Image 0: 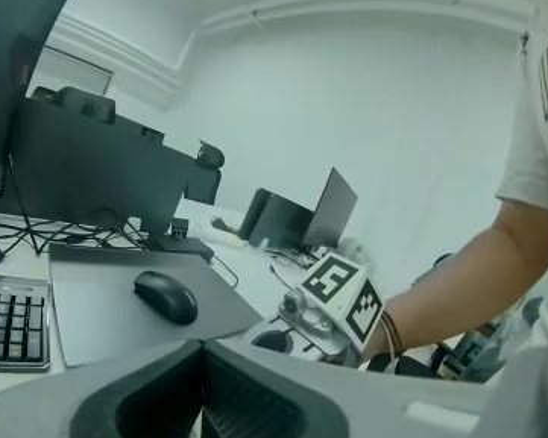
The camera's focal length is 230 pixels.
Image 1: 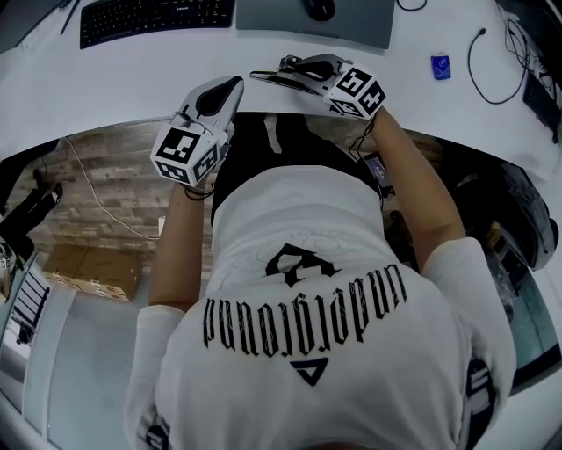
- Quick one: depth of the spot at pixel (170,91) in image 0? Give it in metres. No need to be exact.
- 3.1 metres.
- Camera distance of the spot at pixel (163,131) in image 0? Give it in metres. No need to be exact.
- 3.3 metres.
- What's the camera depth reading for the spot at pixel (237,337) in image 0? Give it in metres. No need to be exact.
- 0.4 metres.
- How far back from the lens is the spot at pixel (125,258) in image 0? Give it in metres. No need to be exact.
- 0.4 metres.
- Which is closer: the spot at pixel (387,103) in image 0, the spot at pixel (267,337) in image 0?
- The spot at pixel (267,337) in image 0.
